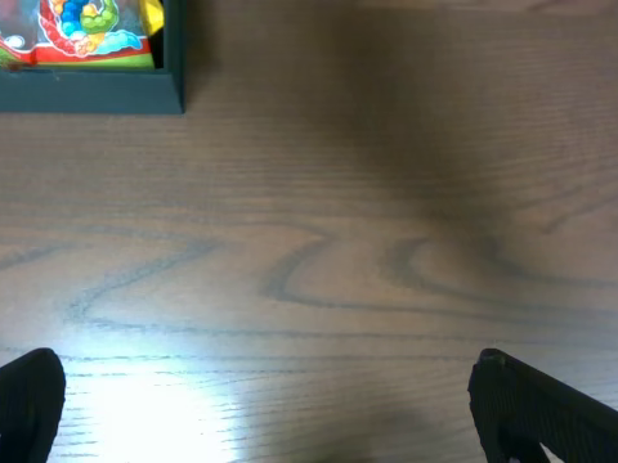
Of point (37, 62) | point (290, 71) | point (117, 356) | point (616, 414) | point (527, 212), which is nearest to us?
point (616, 414)

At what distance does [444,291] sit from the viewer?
1.105ft

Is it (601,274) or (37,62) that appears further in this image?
(601,274)

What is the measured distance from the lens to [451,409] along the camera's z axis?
33.6cm

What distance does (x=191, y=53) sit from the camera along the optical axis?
0.973ft

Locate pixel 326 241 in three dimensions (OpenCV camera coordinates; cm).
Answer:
(1.2, 0.7, 31.6)

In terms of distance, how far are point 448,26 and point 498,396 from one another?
0.328 m

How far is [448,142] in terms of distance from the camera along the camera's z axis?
0.340 meters

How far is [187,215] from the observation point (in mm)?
294

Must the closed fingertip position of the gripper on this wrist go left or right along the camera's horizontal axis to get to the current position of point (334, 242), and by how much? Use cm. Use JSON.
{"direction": "right", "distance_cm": 2.8}

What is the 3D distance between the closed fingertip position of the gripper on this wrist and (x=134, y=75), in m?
0.190

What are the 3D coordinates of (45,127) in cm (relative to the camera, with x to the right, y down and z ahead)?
(-18.4, -7.3, 27.3)

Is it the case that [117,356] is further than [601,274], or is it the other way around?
[601,274]

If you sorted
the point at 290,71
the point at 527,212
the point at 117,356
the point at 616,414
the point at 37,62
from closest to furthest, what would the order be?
1. the point at 616,414
2. the point at 37,62
3. the point at 117,356
4. the point at 290,71
5. the point at 527,212

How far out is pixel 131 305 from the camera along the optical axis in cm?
28.4

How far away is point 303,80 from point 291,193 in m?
0.086

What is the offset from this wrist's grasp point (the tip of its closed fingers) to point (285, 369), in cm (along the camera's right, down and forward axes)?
(-0.8, 6.7, 21.4)

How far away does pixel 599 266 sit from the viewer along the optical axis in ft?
1.202

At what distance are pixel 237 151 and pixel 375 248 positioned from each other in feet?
0.417

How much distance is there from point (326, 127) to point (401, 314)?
0.502 ft

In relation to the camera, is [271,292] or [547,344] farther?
[547,344]

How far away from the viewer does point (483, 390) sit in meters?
0.095

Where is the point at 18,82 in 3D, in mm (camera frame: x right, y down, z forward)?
(-157, -80, 208)

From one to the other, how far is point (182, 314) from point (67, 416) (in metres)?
0.105

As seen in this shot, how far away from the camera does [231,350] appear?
0.299 metres

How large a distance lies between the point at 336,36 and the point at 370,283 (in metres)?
0.190

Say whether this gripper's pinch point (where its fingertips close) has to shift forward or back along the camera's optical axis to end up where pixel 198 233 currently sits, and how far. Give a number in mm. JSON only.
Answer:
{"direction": "forward", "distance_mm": 201}
